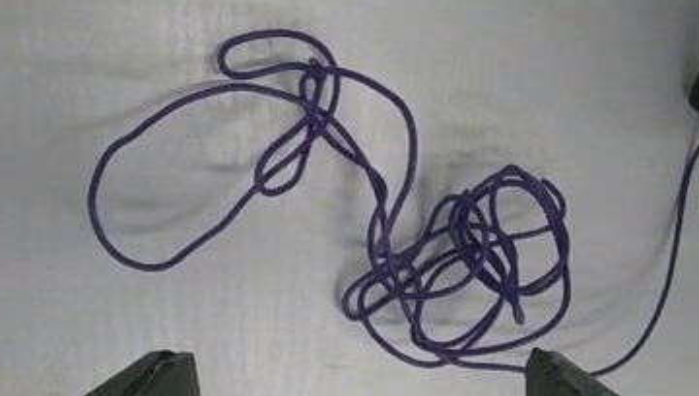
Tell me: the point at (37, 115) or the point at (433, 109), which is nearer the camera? The point at (37, 115).
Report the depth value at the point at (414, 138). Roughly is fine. 24 cm.
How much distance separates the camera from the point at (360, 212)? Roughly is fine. 24 cm.
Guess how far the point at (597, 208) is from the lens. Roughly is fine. 27 cm.
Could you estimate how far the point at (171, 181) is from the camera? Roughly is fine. 22 cm.
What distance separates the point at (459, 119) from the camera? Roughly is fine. 25 cm.
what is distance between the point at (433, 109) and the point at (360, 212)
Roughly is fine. 4 cm.
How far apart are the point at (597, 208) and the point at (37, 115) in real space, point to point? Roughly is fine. 17 cm.
